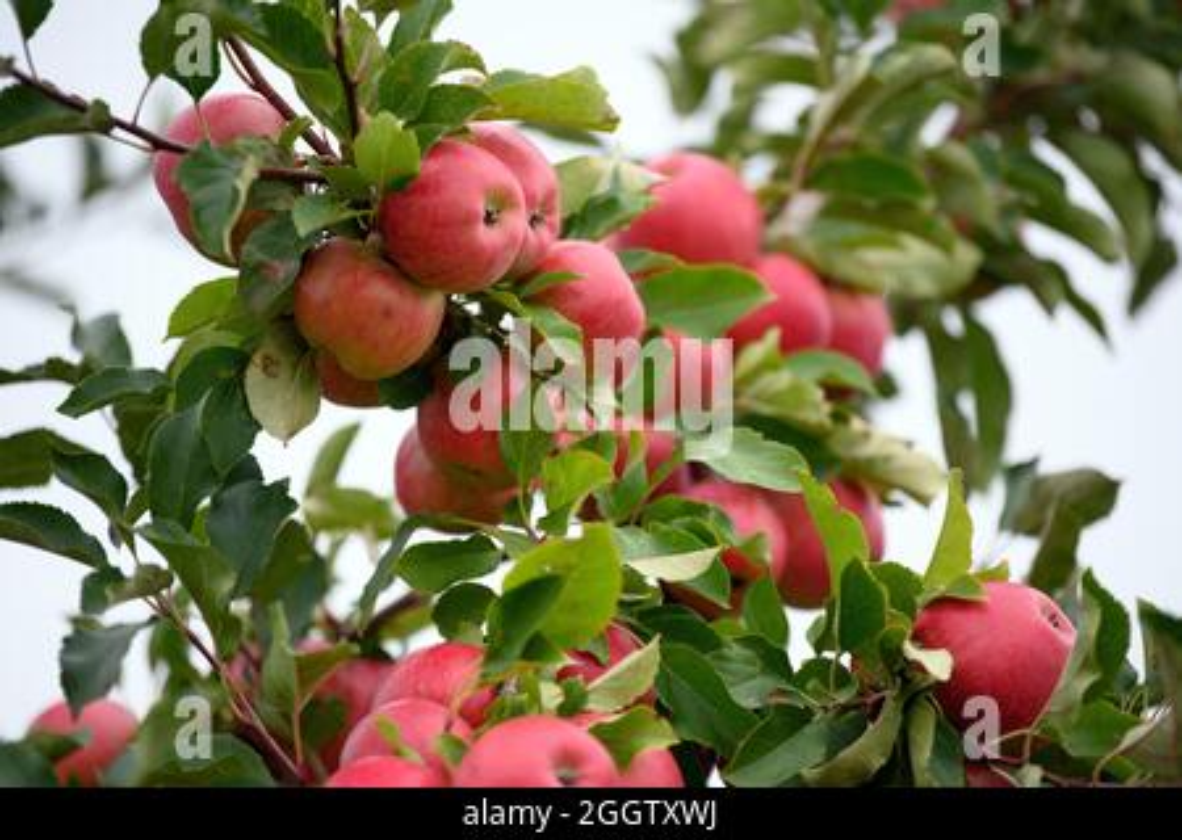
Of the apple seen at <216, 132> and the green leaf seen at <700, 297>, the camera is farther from the green leaf.
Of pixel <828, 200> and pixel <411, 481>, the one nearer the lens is pixel <411, 481>.
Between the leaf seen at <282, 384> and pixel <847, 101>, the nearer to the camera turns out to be the leaf seen at <282, 384>.
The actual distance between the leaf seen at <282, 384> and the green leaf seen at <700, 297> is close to 0.30 meters.
